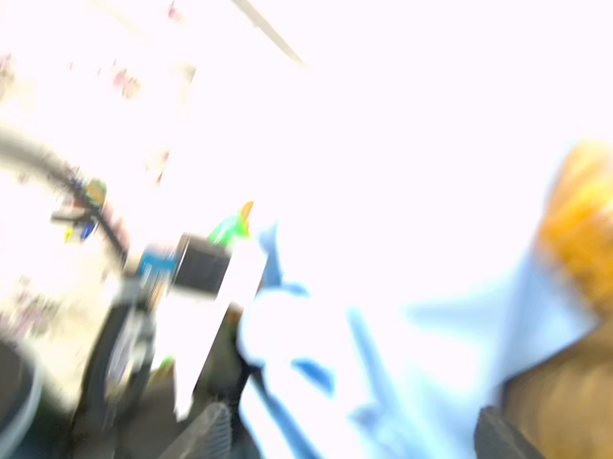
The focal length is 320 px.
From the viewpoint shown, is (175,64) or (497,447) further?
(175,64)

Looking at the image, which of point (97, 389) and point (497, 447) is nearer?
point (497, 447)

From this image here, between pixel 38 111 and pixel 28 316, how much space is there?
0.34 meters

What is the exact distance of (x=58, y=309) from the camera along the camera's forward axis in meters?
0.66

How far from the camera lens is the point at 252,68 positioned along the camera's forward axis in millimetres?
590

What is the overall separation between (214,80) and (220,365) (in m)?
0.60

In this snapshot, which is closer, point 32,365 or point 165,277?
point 32,365

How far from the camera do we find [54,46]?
66.1 centimetres

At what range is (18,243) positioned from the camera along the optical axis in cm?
62.6

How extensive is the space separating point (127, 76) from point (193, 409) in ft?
2.42

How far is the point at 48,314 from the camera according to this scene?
2.130 ft

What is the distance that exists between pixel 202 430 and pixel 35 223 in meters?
0.72

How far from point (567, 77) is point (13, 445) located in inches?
14.77

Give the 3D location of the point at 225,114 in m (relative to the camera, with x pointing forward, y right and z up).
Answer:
(0.604, -0.138, 0.190)

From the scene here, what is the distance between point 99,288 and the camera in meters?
0.70

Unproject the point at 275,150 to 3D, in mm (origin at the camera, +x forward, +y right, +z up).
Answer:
(466, -39, 103)

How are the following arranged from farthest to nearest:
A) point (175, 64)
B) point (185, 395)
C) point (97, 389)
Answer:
point (175, 64)
point (185, 395)
point (97, 389)

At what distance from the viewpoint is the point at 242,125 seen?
551mm

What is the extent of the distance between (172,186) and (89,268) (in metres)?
0.22

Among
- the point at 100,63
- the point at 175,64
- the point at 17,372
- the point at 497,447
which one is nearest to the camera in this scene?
the point at 497,447

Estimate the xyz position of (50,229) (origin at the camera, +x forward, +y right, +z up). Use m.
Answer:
(0.655, -0.459, -0.002)

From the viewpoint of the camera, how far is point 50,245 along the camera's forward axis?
2.145 feet

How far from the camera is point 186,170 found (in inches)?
25.43
